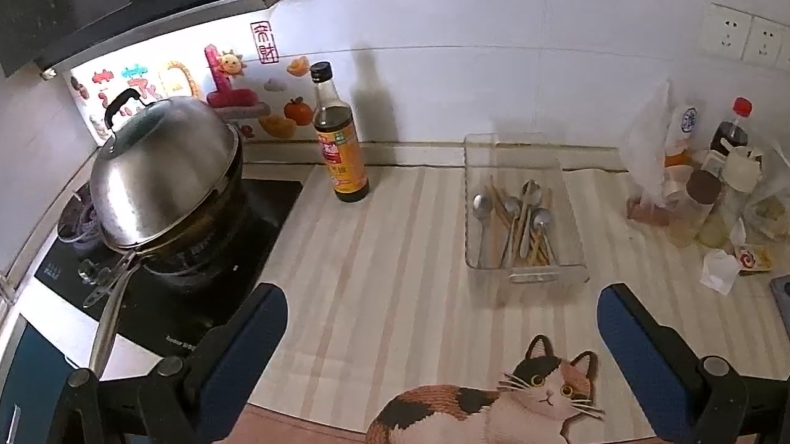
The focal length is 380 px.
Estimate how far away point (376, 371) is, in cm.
39.5
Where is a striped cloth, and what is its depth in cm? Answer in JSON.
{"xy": [387, 314], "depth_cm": 45.4}
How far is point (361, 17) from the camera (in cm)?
49.7
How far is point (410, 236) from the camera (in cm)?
54.7
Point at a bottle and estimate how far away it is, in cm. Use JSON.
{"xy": [332, 117], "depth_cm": 50.7}
